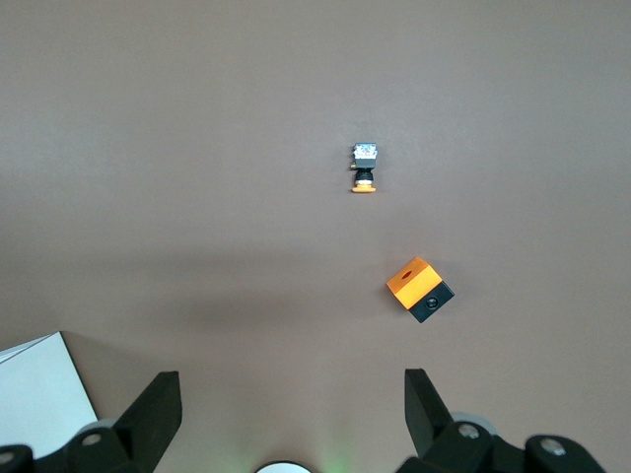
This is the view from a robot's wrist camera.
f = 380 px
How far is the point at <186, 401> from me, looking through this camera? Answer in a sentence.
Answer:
Judging by eye, the point at <186, 401> is 69.8 centimeters from the camera.
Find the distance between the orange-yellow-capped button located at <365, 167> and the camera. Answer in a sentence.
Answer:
The camera is separated from the orange-yellow-capped button located at <365, 167> by 61.1 centimeters.
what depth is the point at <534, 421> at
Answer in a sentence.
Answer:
The point at <534, 421> lies at roughly 70.3 centimeters from the camera.
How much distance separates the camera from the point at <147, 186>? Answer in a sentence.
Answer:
The point at <147, 186> is at a depth of 64.4 centimeters.
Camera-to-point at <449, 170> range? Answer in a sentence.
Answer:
Along the camera's viewing axis, the point at <449, 170> is 64.0 centimeters out.
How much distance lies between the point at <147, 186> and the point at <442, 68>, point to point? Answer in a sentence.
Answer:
The point at <147, 186> and the point at <442, 68> are 52.7 centimeters apart.
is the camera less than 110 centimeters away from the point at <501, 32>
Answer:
yes
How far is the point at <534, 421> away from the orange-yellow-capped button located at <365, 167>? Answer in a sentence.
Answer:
The straight-line distance between the point at <534, 421> and the orange-yellow-capped button located at <365, 167> is 56.8 centimeters.
